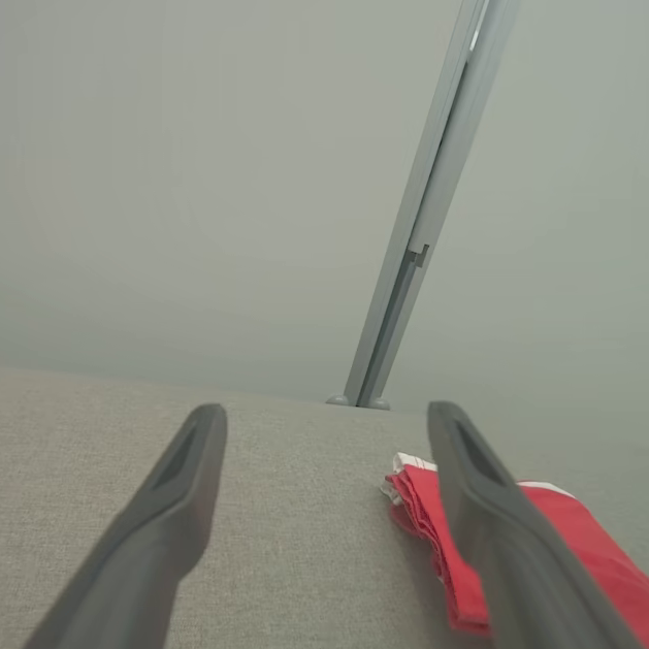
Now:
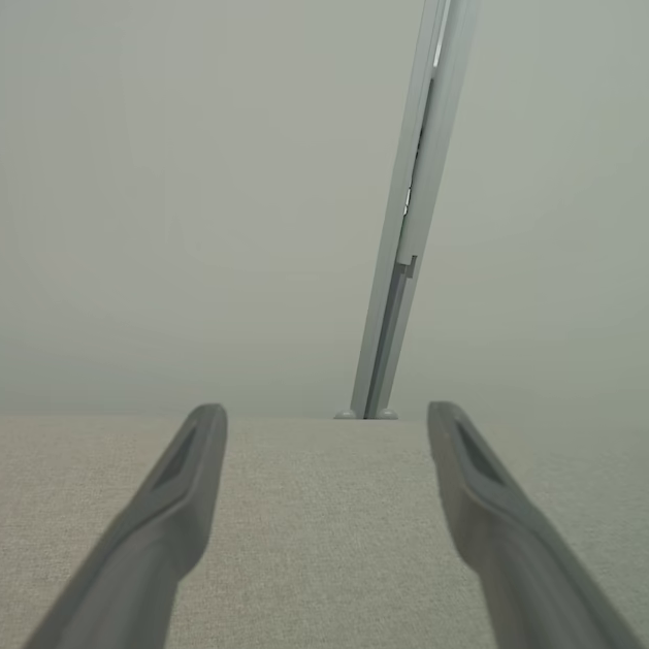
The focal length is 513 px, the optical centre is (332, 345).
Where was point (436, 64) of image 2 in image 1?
[473, 48]
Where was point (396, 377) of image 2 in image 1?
[392, 366]
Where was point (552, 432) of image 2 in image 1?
[548, 439]
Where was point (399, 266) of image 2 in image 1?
[410, 254]
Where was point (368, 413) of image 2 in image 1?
[361, 400]
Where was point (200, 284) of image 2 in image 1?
[203, 250]
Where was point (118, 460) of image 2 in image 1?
[105, 425]
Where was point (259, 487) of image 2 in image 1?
[252, 468]
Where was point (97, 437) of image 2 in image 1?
[84, 399]
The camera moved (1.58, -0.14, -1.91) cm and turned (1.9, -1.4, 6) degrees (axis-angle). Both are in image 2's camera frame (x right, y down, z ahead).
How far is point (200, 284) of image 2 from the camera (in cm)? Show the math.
Match in image 1: (203, 250)
Lens distortion: small
Without the rotation = (203, 250) rotated by (-1.9, 1.4, -6) degrees = (209, 281)
Shift in x = 209 - 200 = 9 px, too small to triangulate
Estimated depth: about 68.9 cm
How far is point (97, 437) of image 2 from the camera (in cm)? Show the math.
Match in image 1: (84, 399)
Lens distortion: small
Without the rotation = (84, 399) rotated by (-1.9, 1.4, -6) degrees = (106, 440)
Shift in x = 106 - 97 = 9 px, too small to triangulate
Estimated depth: about 40.6 cm
